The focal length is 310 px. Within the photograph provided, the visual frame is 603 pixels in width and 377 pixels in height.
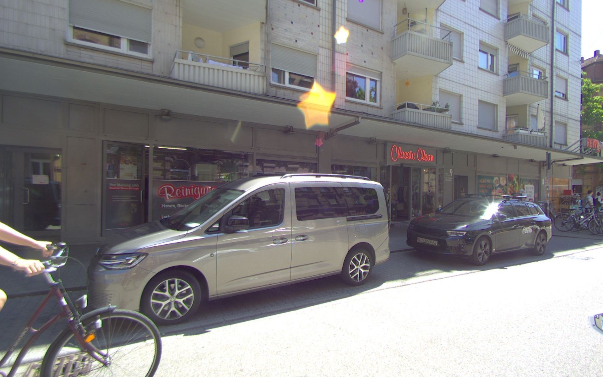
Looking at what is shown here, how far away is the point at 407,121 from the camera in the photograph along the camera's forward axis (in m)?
10.3

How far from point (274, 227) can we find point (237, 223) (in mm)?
555

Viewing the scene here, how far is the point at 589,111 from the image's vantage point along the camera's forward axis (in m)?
35.8

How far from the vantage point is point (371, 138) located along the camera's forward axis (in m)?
12.1

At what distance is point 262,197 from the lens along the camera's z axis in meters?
4.33

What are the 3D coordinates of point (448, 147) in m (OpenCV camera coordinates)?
(6.83, -1.98, 14.54)

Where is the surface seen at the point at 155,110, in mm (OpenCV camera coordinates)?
(-3964, -2072, 8292)

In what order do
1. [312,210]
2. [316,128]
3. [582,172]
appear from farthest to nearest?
[582,172] → [316,128] → [312,210]

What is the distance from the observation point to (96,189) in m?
7.65

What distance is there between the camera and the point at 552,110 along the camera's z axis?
1910cm

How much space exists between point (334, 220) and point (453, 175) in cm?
1193

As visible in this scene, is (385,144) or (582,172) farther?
(582,172)

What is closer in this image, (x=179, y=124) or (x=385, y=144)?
(x=179, y=124)

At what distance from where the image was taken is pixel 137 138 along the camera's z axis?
806 cm

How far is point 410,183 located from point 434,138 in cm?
384

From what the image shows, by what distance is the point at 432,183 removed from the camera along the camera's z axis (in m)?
14.9

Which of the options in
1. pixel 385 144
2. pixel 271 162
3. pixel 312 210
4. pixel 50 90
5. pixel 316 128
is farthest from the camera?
pixel 271 162

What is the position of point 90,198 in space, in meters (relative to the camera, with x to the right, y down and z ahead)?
(-5.24, 0.18, 7.60)

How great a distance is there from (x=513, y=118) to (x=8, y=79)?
21930 mm

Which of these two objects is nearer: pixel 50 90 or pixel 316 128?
pixel 50 90

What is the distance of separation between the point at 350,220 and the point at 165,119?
6.08m

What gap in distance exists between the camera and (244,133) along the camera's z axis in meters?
9.63

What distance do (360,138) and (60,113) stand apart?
9133 millimetres
